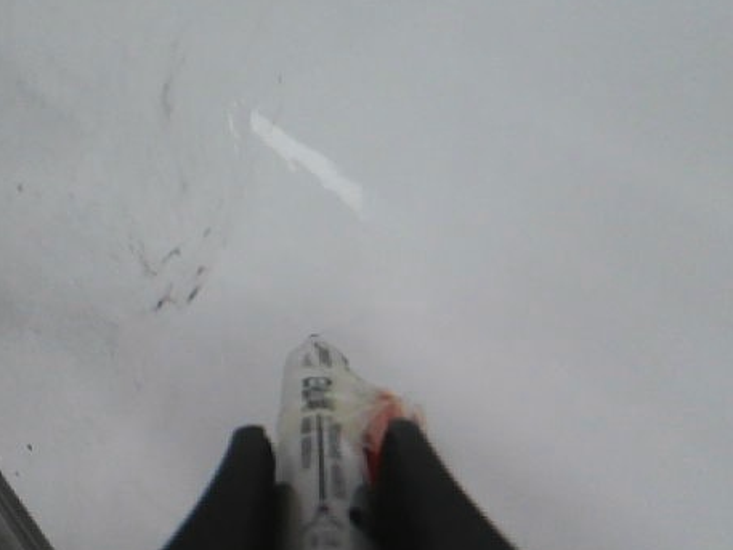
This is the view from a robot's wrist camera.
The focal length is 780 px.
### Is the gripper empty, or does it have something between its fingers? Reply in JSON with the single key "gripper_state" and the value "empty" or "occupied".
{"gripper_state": "occupied"}

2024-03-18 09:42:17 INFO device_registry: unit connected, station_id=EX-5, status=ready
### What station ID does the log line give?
The station ID is EX-5.

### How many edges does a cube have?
A cube has 12 edges.

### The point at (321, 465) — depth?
Approximately 4.3 in.

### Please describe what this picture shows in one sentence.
Two dark gripper fingers are at the bottom of the view with a whitish item bearing dark print and a reddish patch between them, over a pale surface with a few dark scuffs and a bright glare streak.

